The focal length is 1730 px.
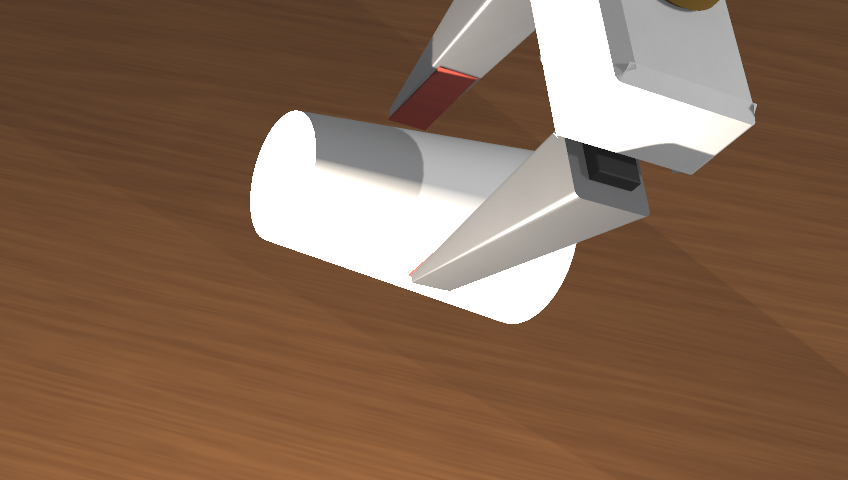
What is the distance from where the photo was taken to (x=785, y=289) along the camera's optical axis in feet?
3.909

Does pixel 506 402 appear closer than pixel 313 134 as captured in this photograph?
No

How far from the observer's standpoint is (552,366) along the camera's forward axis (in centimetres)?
114.0

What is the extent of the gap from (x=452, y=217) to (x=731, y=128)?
0.132 m

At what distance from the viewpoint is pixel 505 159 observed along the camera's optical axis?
681mm

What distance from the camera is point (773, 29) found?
56.52 inches

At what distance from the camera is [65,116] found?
4.479 feet

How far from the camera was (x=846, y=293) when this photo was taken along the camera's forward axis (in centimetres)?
118.7

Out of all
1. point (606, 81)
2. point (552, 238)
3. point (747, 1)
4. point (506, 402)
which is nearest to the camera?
point (606, 81)

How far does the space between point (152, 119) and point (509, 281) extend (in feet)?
2.409

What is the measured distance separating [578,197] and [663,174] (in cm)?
74.0

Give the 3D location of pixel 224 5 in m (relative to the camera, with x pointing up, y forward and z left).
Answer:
(0.201, 1.483, 0.171)

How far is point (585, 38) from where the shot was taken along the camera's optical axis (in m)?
0.553

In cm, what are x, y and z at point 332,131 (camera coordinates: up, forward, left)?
(4.0, 64.3, 3.4)

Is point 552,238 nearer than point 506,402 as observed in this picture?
Yes

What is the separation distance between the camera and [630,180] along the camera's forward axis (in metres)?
0.574

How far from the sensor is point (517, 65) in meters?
1.404

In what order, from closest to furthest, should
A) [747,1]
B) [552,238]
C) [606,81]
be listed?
1. [606,81]
2. [552,238]
3. [747,1]

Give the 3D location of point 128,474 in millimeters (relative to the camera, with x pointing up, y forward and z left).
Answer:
(-146, 1076, 184)

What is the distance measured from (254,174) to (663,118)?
18.6 centimetres

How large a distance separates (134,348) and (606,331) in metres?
0.317

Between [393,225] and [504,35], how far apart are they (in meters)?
0.084

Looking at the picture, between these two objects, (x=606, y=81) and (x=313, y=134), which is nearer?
(x=606, y=81)
